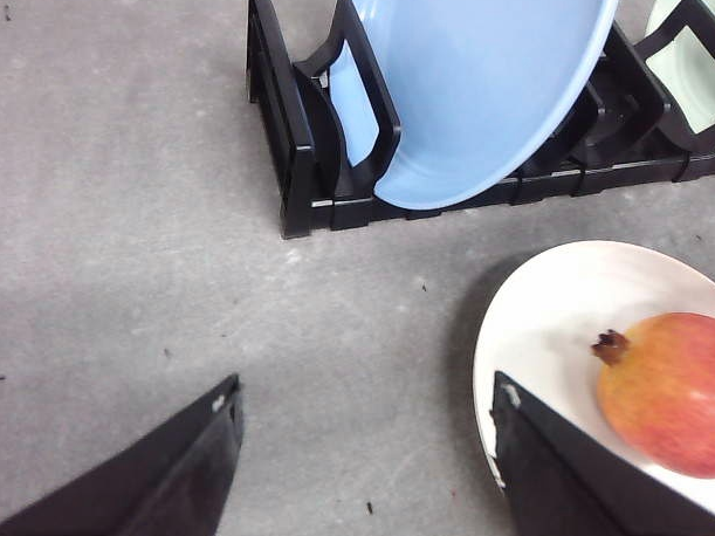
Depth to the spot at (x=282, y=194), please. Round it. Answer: about 33 cm
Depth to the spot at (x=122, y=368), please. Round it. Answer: about 27 cm
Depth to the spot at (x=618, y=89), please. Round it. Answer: about 35 cm
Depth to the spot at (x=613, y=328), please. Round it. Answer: about 33 cm
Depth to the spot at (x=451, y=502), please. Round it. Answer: about 27 cm
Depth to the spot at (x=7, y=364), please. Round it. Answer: about 26 cm
